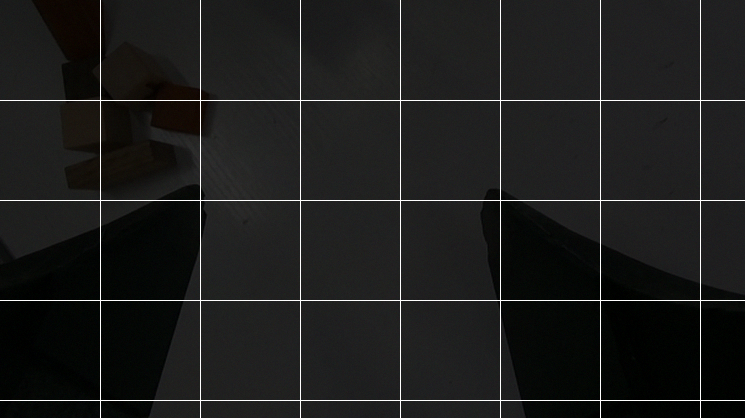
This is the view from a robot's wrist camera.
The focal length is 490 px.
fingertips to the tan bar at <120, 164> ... 20.6 centimeters
